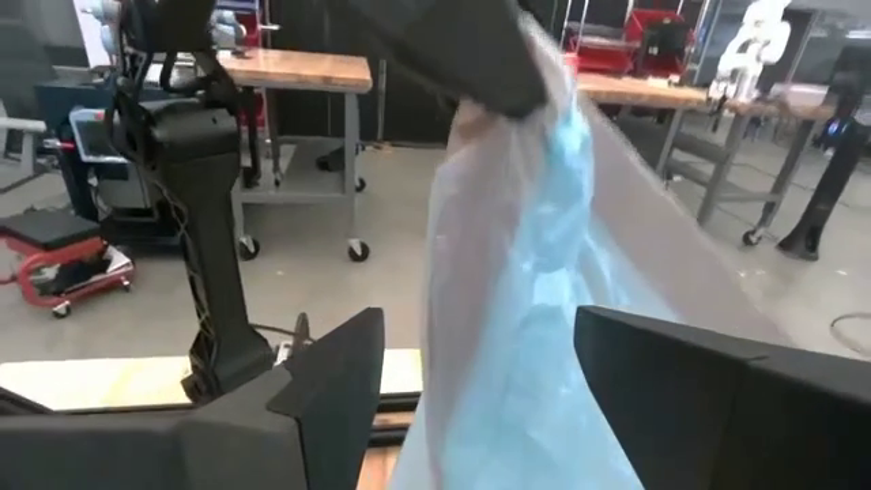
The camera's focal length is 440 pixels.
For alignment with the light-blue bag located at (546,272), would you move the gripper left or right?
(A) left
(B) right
(B) right
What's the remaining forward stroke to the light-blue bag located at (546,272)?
17 millimetres
